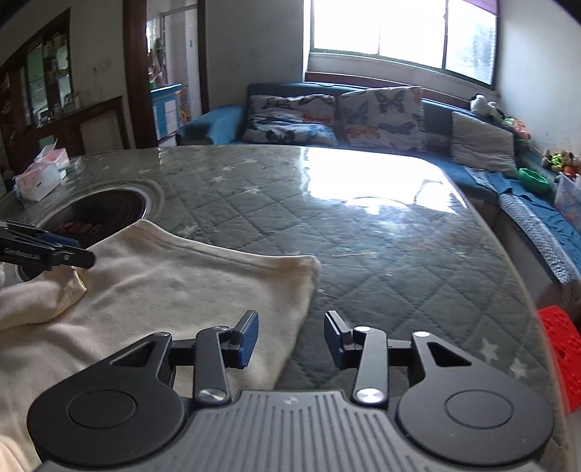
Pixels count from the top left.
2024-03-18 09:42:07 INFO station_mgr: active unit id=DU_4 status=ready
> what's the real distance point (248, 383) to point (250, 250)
15.7 cm.
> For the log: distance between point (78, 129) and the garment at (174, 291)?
291.0 cm.
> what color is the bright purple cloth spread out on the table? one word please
beige
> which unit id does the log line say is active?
the active unit id is DU_4.
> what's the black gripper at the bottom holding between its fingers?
nothing, it's open
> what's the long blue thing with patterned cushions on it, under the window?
a sofa
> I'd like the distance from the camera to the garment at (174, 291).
21.1 cm.
